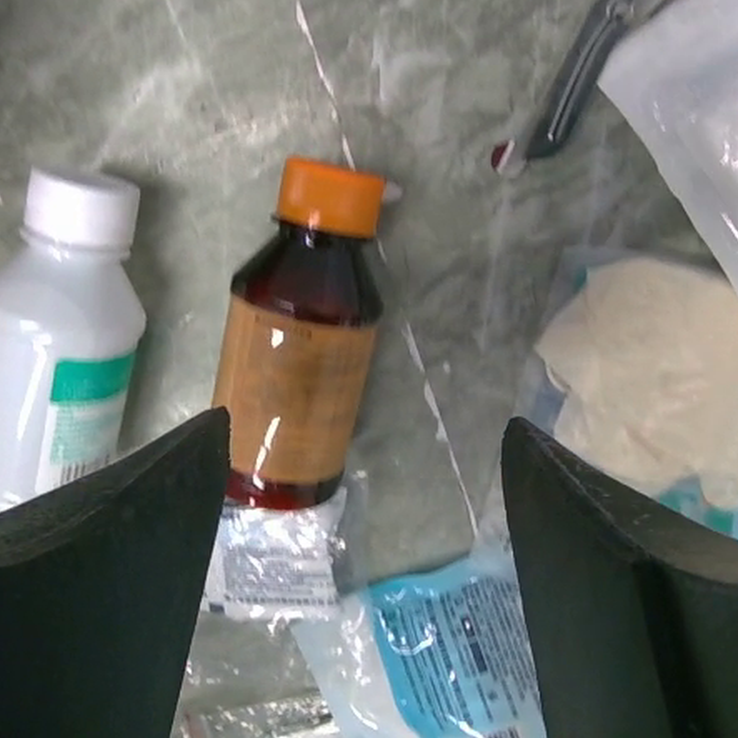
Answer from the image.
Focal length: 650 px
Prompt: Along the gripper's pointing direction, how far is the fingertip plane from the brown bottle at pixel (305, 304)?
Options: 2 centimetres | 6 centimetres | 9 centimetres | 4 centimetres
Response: 4 centimetres

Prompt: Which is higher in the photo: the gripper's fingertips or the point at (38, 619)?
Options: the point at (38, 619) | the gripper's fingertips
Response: the gripper's fingertips

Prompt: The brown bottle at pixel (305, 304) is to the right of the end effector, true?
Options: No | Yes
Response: No

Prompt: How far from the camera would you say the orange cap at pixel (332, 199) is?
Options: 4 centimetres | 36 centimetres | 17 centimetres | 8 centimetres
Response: 17 centimetres

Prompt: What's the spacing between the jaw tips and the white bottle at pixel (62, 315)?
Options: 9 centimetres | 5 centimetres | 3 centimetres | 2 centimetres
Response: 9 centimetres

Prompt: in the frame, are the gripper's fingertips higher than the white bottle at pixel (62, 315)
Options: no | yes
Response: no

